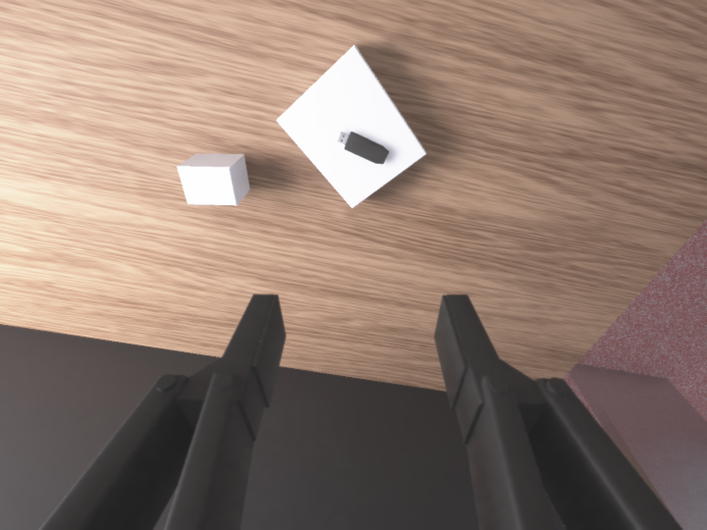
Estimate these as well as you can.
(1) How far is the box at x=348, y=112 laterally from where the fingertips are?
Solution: From here, 0.9 centimeters to the left.
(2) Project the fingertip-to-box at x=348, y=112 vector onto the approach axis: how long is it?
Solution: That'd be 17.0 centimeters.
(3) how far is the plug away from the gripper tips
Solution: Distance is 16.4 centimeters.
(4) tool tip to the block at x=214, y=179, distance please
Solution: 19.0 centimeters.
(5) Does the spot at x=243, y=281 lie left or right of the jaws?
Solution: Hmm, left.
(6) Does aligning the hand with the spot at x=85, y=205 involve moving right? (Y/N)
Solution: N
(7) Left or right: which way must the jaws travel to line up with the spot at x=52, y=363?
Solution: That's left.
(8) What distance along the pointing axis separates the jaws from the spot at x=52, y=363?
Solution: Roughly 14.0 centimeters ahead of the tips.
